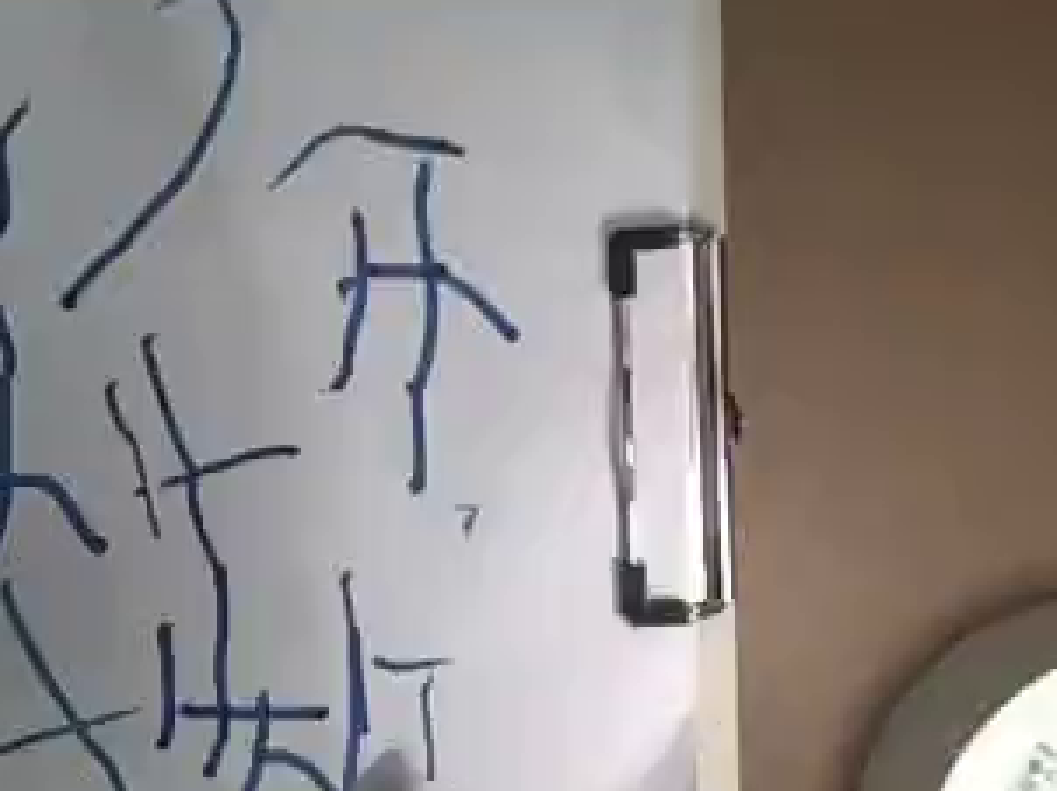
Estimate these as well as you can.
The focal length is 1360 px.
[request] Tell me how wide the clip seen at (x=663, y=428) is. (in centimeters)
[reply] Just about 3.0cm.
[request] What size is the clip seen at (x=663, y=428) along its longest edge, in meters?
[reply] Around 0.097m long.
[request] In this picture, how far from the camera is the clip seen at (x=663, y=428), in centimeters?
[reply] It's roughly 32.2cm from the lens.
